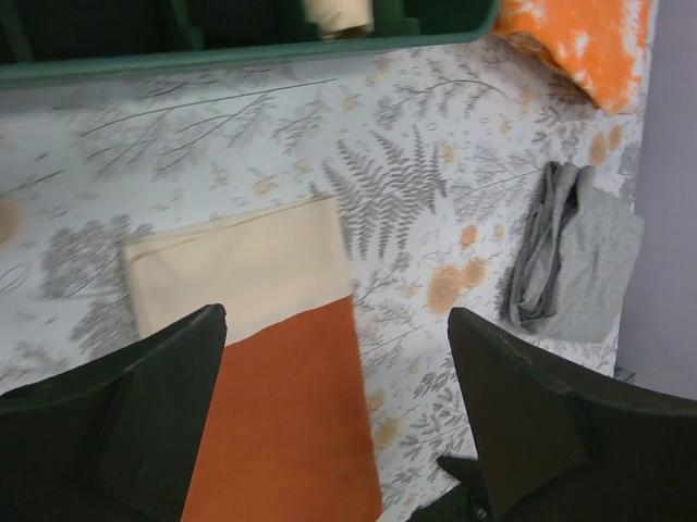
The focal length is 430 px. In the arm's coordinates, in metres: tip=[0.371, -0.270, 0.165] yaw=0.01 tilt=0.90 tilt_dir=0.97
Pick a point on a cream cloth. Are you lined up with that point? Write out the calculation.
Cream cloth: pixel (272, 265)
Where the gripper would land if lowered vertically: (203, 261)
Gap right in the picture ≈ 0.047 m
Gap up in the picture ≈ -0.007 m
Picture right, in the arm's axes = (cos(yaw), sin(yaw)) = (cos(0.01), sin(0.01)) = (1.000, 0.010)
Picture up, in the arm's axes = (-sin(yaw), cos(yaw)) = (-0.010, 1.000)
Move = gap right × picture right + gap up × picture up = 0.047 × (1.000, 0.010) + (-0.007) × (-0.010, 1.000) = (0.047, -0.007) m
New position = tip + move = (0.371, -0.270) + (0.047, -0.007) = (0.418, -0.277) m
Length of the move = √(0.047² + (-0.007)²) = 0.048 m
Lined up (within 0.02 m)? 0.048 ≥ 0.02, so no
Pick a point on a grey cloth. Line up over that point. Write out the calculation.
Grey cloth: pixel (574, 263)
Where the gripper would land if lowered vertically: (203, 261)
Gap right in the picture ≈ 0.380 m
Gap up in the picture ≈ -0.033 m
Picture right, in the arm's axes = (cos(yaw), sin(yaw)) = (cos(0.01), sin(0.01)) = (1.000, 0.010)
Picture up, in the arm's axes = (-sin(yaw), cos(yaw)) = (-0.010, 1.000)
Move = gap right × picture right + gap up × picture up = 0.380 × (1.000, 0.010) + (-0.033) × (-0.010, 1.000) = (0.380, -0.029) m
New position = tip + move = (0.371, -0.270) + (0.380, -0.029) = (0.751, -0.299) m
Length of the move = √(0.380² + (-0.029)²) = 0.381 m
Lined up to begin with (within 0.02 m)? 0.381 ≥ 0.02, so no
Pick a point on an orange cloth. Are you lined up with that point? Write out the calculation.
Orange cloth: pixel (591, 40)
Where the gripper would land if lowered vertically: (203, 261)
Gap right in the picture ≈ 0.326 m
Gap up in the picture ≈ 0.173 m
Picture right, in the arm's axes = (cos(yaw), sin(yaw)) = (cos(0.01), sin(0.01)) = (1.000, 0.010)
Picture up, in the arm's axes = (-sin(yaw), cos(yaw)) = (-0.010, 1.000)
Move = gap right × picture right + gap up × picture up = 0.326 × (1.000, 0.010) + 0.173 × (-0.010, 1.000) = (0.324, 0.176) m
New position = tip + move = (0.371, -0.270) + (0.324, 0.176) = (0.695, -0.094) m
Length of the move = √(0.324² + 0.176²) = 0.369 m
Lined up (within 0.02 m)? 0.369 ≥ 0.02, so no
